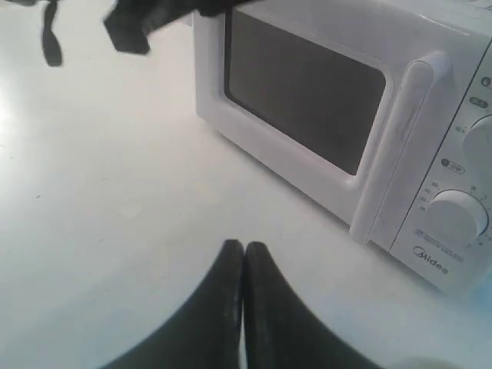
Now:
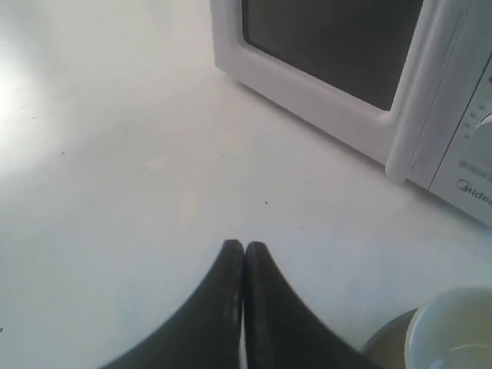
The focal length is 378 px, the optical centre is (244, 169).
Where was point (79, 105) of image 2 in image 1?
[59, 145]
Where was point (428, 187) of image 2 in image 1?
[389, 250]
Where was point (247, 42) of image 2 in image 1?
[227, 97]
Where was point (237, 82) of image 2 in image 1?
[217, 131]
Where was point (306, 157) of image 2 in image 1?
[278, 211]
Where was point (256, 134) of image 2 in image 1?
[231, 184]
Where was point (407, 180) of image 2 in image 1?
[369, 241]
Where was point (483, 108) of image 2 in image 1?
[436, 185]
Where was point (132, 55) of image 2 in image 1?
[116, 97]
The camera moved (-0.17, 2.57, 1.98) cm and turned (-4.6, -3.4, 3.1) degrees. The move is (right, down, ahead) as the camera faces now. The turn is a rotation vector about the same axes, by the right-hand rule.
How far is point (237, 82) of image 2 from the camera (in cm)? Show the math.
Same point in image 1: (217, 131)
Lens distortion: small
Without the rotation = (217, 131) rotated by (4.6, 3.4, -3.1) degrees = (236, 101)
Parallax in y = 101 - 82 = 19 px
Pixels from centre = 101 - 169 = -68 px
Depth = (focal length * move down - pixels from centre * move ahead) / parallax = (378 * 2.57 - (-68) * 1.98) / 19 = (971.46 - (-134.64)) / 19 = 1106.1 / 19 = 58.2 cm
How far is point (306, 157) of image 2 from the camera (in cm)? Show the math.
Same point in image 1: (278, 211)
Lens distortion: small
Without the rotation = (278, 211) rotated by (4.6, 3.4, -3.1) degrees = (302, 178)
Parallax in y = 178 - 157 = 21 px
Pixels from centre = 178 - 169 = 9 px
Depth = (focal length * move down - pixels from centre * move ahead) / parallax = (378 * 2.57 - 9 * 1.98) / 21 = (971.46 - 17.82) / 21 = 953.64 / 21 = 45.4 cm
